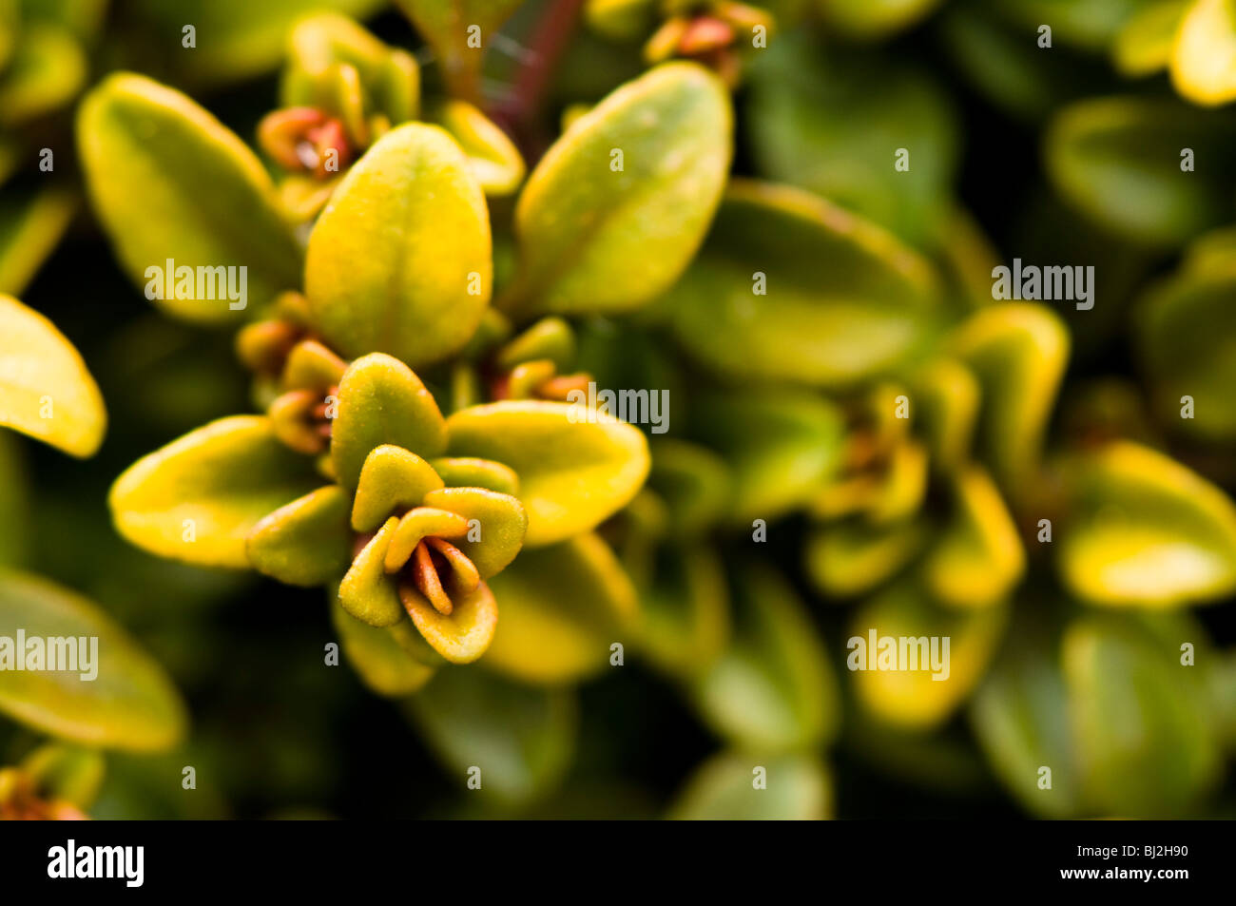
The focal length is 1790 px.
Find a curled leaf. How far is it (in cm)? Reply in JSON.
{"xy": [402, 251], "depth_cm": 6.0}
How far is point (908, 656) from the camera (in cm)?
7.7
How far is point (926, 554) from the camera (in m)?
0.077
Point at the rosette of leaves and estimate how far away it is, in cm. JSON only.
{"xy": [435, 330], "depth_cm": 6.1}
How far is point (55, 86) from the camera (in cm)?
6.9
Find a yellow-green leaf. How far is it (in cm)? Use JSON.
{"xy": [800, 292], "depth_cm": 7.3}
